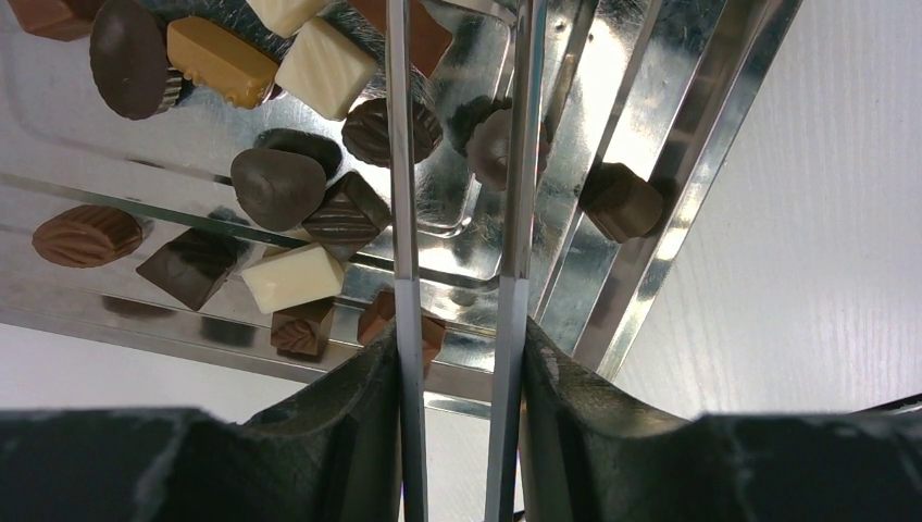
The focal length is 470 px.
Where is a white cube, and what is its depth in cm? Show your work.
Pixel: (293, 277)
Edge pixels: (250, 290), (339, 265)
Apparent span = √((339 - 250)² + (290 - 265)²) = 92 px
Physical span ≈ 3.8 cm
Distance = focal length · physical span / apparent span = 470 · 3.8 / 92 = 19.4 cm
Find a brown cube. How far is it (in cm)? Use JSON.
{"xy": [302, 323], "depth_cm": 19.9}
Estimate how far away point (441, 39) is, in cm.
14.9
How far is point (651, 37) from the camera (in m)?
0.17
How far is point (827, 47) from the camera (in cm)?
16.8
